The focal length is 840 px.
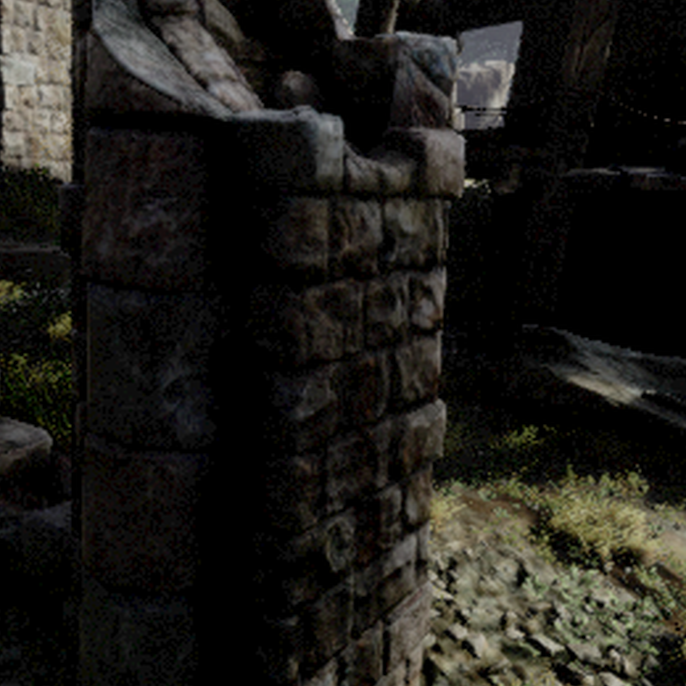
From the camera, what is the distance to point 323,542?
3.53m

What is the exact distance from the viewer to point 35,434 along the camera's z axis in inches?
216

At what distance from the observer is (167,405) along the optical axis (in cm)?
325

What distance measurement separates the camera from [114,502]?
131 inches

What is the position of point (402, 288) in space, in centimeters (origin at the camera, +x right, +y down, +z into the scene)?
(26, -25, 382)

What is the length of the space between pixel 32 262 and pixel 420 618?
818 cm

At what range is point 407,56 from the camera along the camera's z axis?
154 inches

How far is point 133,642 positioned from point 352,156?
212 cm

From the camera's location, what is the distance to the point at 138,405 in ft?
10.6

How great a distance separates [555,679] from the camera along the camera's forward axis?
16.0 feet

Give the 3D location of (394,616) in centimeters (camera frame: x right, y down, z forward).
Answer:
(24, 132, 422)

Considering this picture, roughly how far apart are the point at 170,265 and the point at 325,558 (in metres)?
1.39

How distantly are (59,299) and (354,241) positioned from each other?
688 cm

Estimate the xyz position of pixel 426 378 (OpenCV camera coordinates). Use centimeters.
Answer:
(40, 16, 418)

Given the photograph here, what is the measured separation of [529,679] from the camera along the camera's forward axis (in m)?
4.83

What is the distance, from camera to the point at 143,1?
333cm

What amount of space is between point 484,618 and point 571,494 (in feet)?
6.33

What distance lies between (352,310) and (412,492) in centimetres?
119
